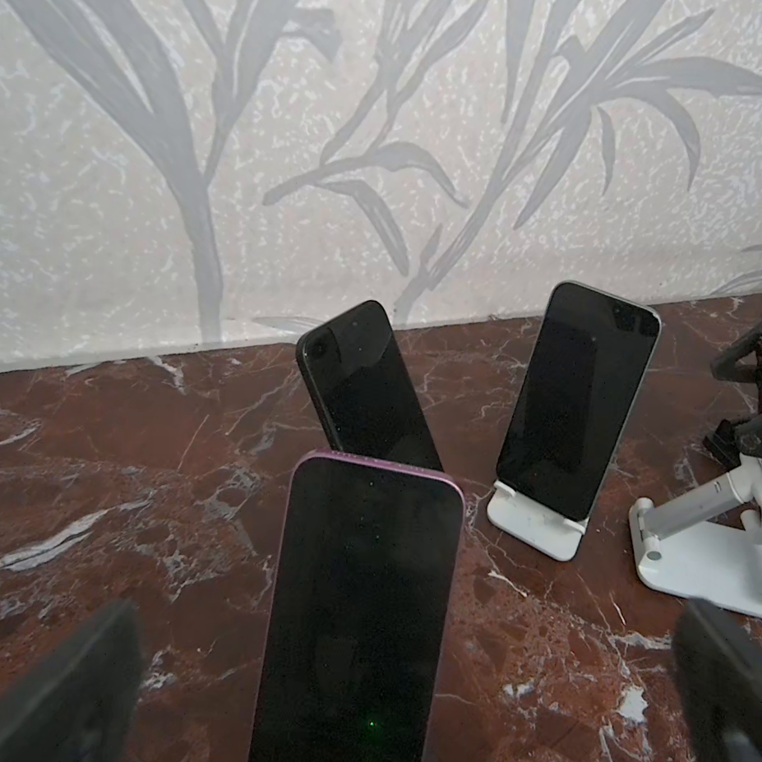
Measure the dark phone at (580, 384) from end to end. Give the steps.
Physical size ≈ 14.4 cm
Endpoints: (539, 502), (611, 296)
Size in the image = √((611 - 539)² + (502 - 296)²) = 218 px
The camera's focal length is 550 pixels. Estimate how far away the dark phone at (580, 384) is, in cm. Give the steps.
Depth = focal length · physical size / size in the image = 550 · 14.4 / 218 = 36.3 cm
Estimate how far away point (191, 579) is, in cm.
34.4
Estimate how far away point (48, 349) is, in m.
0.521
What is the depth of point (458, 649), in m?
0.328
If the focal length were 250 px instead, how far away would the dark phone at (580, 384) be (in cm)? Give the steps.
Depth = focal length · physical size / size in the image = 250 · 14.4 / 218 = 16.5 cm
